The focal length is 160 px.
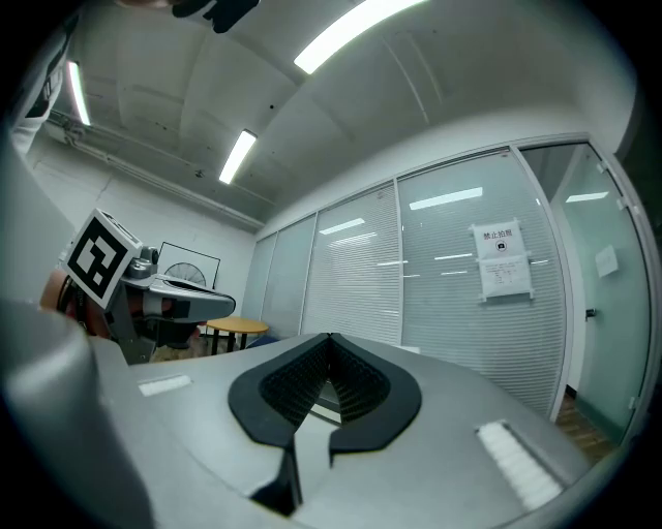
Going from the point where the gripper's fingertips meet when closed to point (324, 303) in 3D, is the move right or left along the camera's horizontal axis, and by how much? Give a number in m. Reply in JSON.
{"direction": "left", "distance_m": 0.066}

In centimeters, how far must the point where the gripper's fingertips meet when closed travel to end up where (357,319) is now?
120.1

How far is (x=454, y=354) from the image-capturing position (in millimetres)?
684

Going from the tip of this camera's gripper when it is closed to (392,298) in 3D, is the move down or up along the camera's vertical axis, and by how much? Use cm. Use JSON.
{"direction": "down", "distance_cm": 23.4}

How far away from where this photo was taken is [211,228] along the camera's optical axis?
2.851m

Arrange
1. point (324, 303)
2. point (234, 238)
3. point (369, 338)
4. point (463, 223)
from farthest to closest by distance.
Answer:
point (234, 238) → point (324, 303) → point (369, 338) → point (463, 223)

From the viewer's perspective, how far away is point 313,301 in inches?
62.92

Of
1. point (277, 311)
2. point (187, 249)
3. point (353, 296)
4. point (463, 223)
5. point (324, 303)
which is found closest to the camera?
point (463, 223)

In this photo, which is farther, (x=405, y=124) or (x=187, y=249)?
(x=187, y=249)

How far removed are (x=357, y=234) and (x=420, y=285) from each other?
0.749 meters

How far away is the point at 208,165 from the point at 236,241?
1887 millimetres

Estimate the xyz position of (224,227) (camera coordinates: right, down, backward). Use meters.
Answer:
(-2.398, -0.692, -3.062)

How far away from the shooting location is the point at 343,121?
1.775 meters

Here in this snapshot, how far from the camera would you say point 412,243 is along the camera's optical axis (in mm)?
1077

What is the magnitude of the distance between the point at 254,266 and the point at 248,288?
487mm

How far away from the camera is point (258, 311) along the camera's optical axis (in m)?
2.381

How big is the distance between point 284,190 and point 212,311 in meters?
3.501

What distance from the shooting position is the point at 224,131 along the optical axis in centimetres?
193.6

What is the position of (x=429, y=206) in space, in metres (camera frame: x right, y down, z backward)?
(0.753, -0.403, -1.045)

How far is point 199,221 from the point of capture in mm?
2684

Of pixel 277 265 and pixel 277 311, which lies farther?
pixel 277 265

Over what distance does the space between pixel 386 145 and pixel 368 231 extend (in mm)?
1133

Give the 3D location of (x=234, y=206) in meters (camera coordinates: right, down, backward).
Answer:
(-2.267, -1.223, -3.175)

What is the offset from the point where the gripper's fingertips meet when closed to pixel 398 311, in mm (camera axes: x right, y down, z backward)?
(473, 317, -895)

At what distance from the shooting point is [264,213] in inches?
143.52

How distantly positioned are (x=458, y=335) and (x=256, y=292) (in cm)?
286.8

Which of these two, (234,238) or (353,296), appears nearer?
(353,296)
